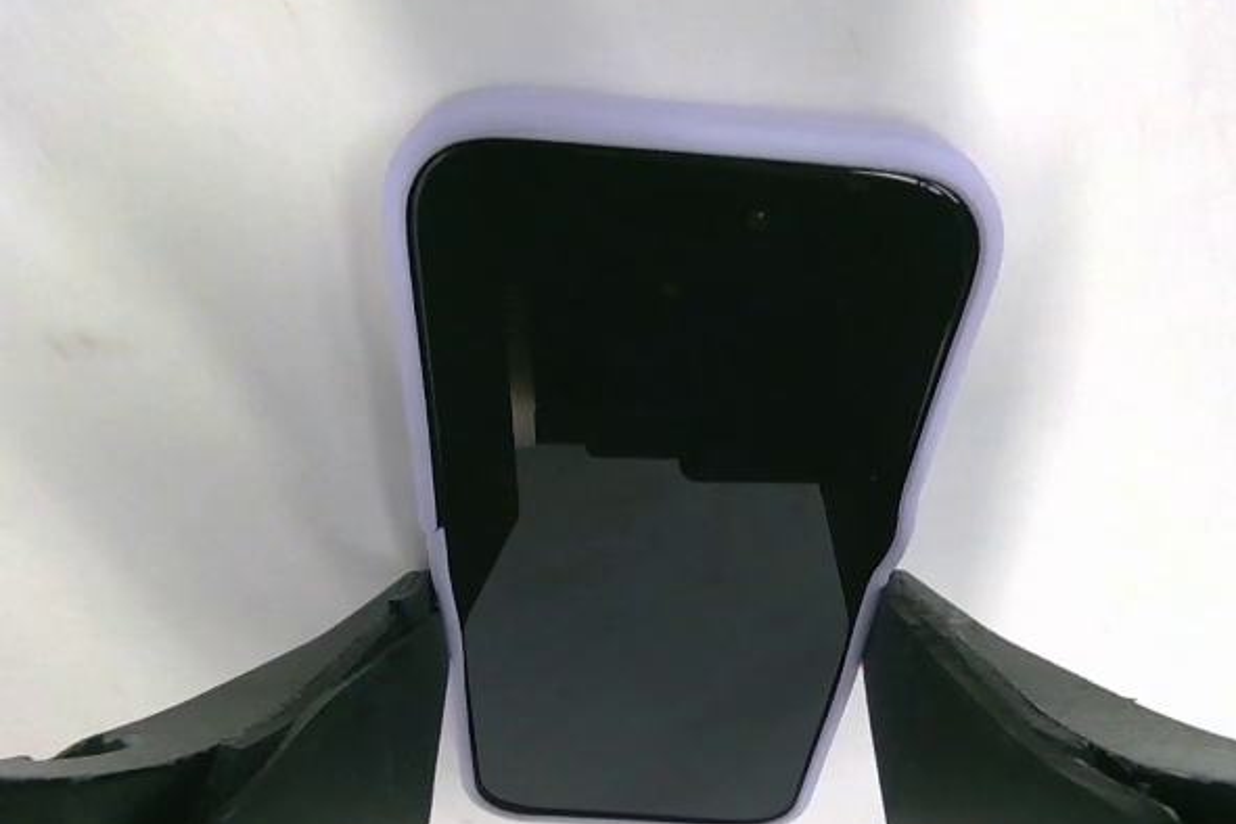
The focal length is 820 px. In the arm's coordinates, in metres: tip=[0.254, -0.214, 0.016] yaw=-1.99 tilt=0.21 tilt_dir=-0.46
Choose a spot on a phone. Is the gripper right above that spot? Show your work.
Phone: pixel (691, 321)
Going straight down, the gripper lands at: (671, 590)
Offset right in the image ~ 0.003 m
Offset up in the image ~ 0.059 m
Image right, in the arm's axes = (cos(yaw), sin(yaw)) = (cos(-1.99), sin(-1.99)) = (-0.407, -0.913)
Image up, in the arm's axes = (-sin(yaw), cos(yaw)) = (0.913, -0.407)
Move = offset right * image right + offset up * image up = 0.003 * (-0.407, -0.913) + 0.059 * (0.913, -0.407) = (0.053, -0.027) m
Target = tip + move = (0.254, -0.214) + (0.053, -0.027) = (0.307, -0.241) m
Length of the move = sqrt(0.053**2 + (-0.027)**2) = 0.059 m
Lined up (within 0.02 m)? 0.059 >= 0.02, so no
